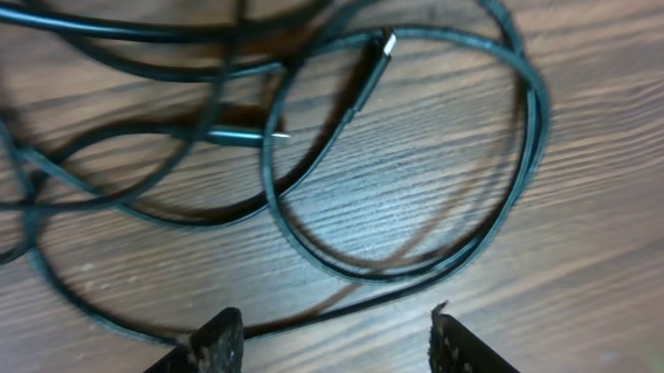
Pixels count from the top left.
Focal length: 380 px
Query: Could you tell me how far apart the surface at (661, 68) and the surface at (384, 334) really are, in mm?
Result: 181
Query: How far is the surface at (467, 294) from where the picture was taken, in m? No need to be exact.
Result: 0.20
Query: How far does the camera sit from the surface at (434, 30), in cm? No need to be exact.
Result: 14
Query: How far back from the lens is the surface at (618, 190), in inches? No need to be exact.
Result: 7
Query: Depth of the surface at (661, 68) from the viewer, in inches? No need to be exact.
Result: 6
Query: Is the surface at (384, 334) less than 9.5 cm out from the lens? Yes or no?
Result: no
